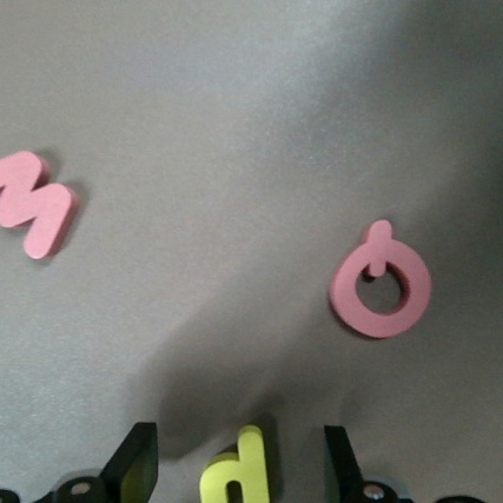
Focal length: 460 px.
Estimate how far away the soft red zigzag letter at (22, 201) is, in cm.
14.9
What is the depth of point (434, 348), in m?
0.16
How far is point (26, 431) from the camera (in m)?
0.16
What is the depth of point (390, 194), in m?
0.16
